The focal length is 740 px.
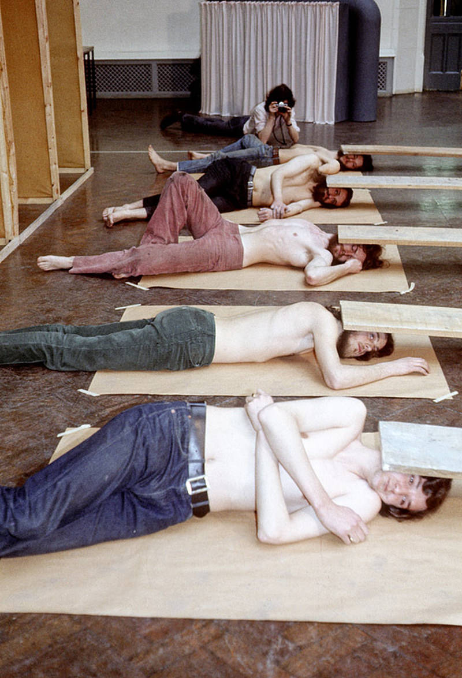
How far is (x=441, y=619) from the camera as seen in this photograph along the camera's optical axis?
2062 millimetres

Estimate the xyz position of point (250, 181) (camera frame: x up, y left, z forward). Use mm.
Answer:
(1230, -155, 5789)

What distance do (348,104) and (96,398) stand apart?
26.2ft

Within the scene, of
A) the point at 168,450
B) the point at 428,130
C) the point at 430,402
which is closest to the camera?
the point at 168,450

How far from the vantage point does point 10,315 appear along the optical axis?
4.07m

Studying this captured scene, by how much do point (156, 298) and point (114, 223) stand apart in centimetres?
168

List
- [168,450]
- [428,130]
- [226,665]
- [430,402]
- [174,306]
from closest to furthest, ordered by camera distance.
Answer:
[226,665] < [168,450] < [430,402] < [174,306] < [428,130]

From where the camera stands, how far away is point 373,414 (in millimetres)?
3104

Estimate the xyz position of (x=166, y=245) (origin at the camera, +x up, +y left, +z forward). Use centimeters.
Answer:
(57, 39, 452)

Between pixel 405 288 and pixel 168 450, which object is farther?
pixel 405 288

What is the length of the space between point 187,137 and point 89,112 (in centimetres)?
287

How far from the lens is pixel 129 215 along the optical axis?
5.71 meters

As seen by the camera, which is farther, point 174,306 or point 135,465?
point 174,306

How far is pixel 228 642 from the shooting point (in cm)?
199

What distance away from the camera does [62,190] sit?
682 cm

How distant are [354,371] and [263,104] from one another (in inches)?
186

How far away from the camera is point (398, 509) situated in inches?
92.9

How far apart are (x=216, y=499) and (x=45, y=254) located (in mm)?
3211

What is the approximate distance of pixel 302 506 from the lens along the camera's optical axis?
234cm

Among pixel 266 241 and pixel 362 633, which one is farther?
pixel 266 241

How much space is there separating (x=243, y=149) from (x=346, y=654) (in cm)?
554

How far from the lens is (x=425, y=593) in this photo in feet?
7.09

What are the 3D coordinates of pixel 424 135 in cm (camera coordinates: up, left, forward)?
(247, -235, 903)
